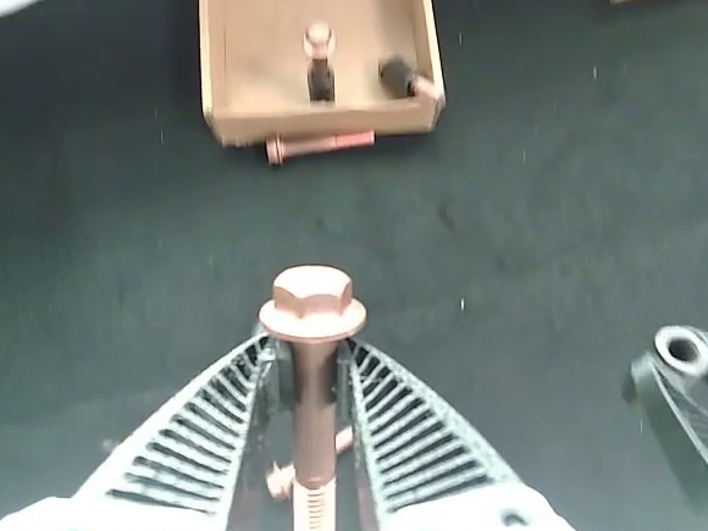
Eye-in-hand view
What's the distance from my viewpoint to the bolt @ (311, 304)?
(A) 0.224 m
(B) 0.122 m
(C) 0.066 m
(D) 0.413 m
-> B
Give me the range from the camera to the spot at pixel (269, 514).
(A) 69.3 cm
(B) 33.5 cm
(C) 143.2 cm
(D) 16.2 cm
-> B
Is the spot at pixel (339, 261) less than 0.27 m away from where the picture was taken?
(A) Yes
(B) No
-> B
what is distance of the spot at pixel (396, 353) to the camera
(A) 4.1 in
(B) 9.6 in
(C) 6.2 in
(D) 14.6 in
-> D
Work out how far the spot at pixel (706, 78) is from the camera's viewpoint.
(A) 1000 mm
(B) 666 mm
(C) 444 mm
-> C
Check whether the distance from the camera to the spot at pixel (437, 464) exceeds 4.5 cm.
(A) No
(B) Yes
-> B
